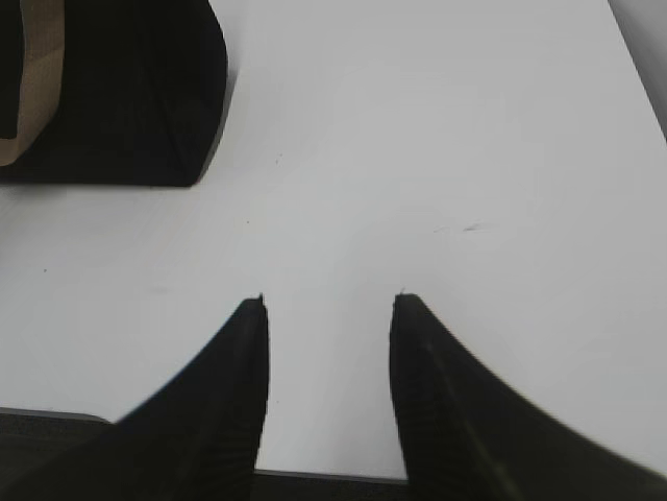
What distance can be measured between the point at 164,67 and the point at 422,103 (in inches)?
8.93

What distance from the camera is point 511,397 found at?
0.079m

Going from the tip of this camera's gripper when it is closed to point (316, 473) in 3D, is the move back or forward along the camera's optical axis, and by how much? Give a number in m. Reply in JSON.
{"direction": "forward", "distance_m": 0.179}

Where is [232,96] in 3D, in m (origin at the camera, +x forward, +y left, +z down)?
(0.479, 0.096, -0.126)

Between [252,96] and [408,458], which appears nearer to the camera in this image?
[408,458]

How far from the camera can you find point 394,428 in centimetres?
31.3

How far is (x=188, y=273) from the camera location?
37.5 centimetres

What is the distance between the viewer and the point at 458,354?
9.2 cm

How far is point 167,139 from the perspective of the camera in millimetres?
376

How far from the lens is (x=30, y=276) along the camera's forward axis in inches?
14.83

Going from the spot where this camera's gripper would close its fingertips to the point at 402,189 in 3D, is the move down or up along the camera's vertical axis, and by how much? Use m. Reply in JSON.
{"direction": "up", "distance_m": 0.059}

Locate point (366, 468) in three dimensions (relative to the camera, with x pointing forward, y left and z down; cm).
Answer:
(30.1, -1.8, 13.8)

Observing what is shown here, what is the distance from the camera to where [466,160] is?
428mm

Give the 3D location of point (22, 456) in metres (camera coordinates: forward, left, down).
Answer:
(0.304, 0.185, 0.133)

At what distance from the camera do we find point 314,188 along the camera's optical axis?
0.416 m

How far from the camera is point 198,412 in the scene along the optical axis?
0.241 ft

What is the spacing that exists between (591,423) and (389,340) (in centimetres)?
13.0

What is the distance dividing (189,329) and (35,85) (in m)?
0.195

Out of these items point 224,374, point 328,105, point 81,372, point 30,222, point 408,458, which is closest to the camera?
point 224,374

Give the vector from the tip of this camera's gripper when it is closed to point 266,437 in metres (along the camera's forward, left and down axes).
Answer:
(0.190, 0.041, 0.099)

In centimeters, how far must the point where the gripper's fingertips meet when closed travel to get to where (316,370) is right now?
22.2

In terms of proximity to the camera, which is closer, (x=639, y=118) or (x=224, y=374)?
(x=224, y=374)

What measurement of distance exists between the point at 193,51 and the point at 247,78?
0.326ft

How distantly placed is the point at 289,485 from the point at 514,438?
0.264 meters

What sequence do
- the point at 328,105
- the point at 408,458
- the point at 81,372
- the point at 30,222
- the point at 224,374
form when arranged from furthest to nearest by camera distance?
the point at 328,105, the point at 30,222, the point at 81,372, the point at 408,458, the point at 224,374

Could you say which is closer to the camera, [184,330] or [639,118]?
[184,330]

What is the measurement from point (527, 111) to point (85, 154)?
0.370 meters
